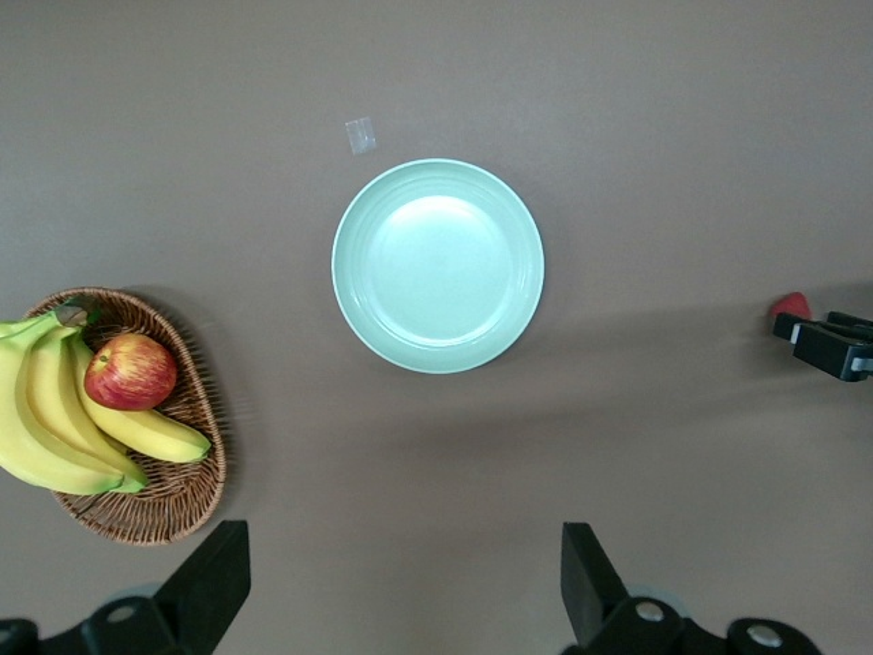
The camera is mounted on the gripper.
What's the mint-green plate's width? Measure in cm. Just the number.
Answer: 19.7
